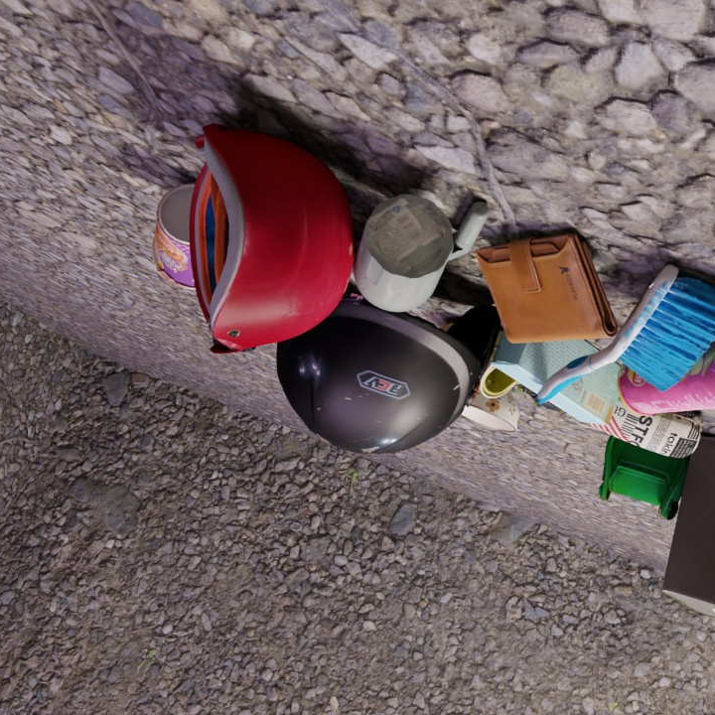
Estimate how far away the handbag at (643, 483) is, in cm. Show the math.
Edge pixels: (603, 468), (683, 490)
Actual size ≈ 12.1 cm
Apparent size = sqrt((683 - 603)^2 + (490 - 468)^2) = 83 px
Focal length ≈ 910 px
Distance from the camera = focal length * actual size / apparent size = 910 * 12.1 / 83 = 132.7 cm
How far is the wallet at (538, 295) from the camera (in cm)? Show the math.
Edge pixels: (476, 251), (616, 332)
Actual size ≈ 15.2 cm
Apparent size = sqrt((616 - 476)^2 + (332 - 251)^2) = 162 px
Distance from the camera = focal length * actual size / apparent size = 910 * 15.2 / 162 = 85.4 cm
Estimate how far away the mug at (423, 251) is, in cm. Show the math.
Edge pixels: (481, 199), (384, 310)
Actual size ≈ 13.7 cm
Apparent size = sqrt((481 - 384)^2 + (310 - 199)^2) = 147 px
Distance from the camera = focal length * actual size / apparent size = 910 * 13.7 / 147 = 84.8 cm
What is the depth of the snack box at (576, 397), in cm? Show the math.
Edge pixels: (498, 335), (615, 407)
Actual size ≈ 16.3 cm
Apparent size = sqrt((615 - 498)^2 + (407 - 335)^2) = 137 px
Distance from the camera = focal length * actual size / apparent size = 910 * 16.3 / 137 = 108.3 cm
